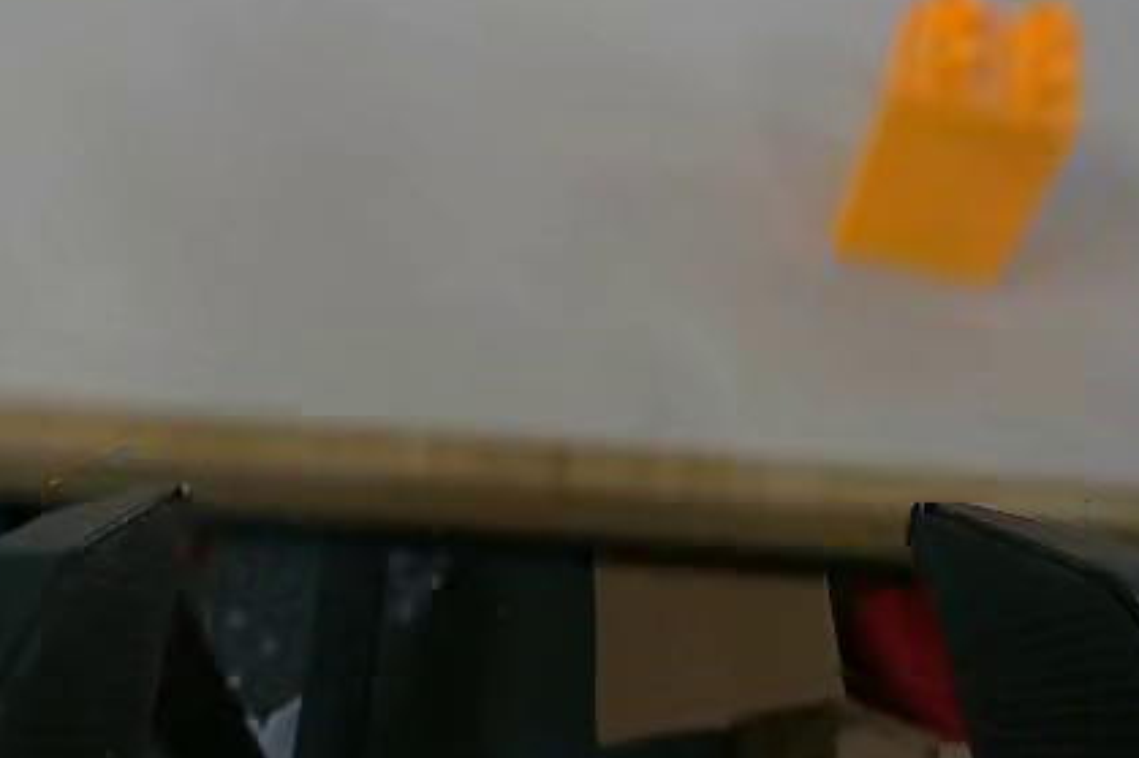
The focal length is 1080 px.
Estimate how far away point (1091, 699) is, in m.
0.075
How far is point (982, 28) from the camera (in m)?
0.189
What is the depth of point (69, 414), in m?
0.194
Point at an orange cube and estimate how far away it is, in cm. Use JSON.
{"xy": [960, 137], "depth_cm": 18.3}
